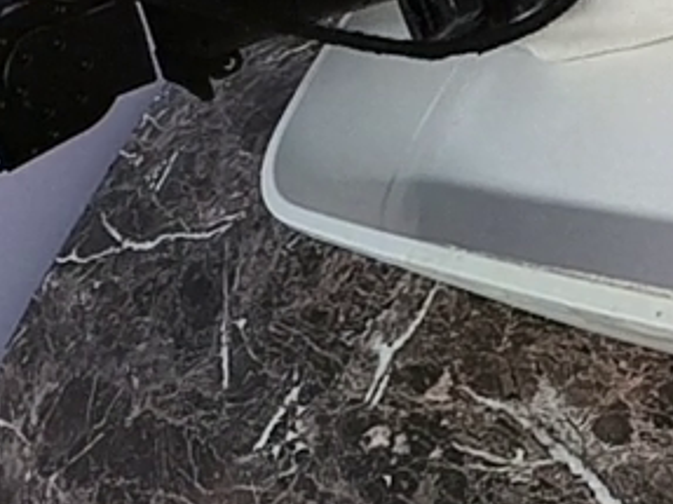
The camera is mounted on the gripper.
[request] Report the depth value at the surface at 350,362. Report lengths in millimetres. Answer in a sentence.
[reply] From the viewpoint of this photo, the surface at 350,362 is 381 millimetres away.
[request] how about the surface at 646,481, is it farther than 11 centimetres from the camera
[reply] yes
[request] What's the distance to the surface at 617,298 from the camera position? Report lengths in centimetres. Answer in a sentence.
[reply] The distance between the lens and the surface at 617,298 is 19.9 centimetres.
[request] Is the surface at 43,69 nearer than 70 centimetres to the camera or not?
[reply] yes
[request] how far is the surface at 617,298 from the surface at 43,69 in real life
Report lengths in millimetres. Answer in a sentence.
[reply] The actual distance between the surface at 43,69 and the surface at 617,298 is close to 224 millimetres.
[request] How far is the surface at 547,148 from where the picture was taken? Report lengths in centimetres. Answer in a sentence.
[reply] The camera sees the surface at 547,148 at a depth of 36.3 centimetres.
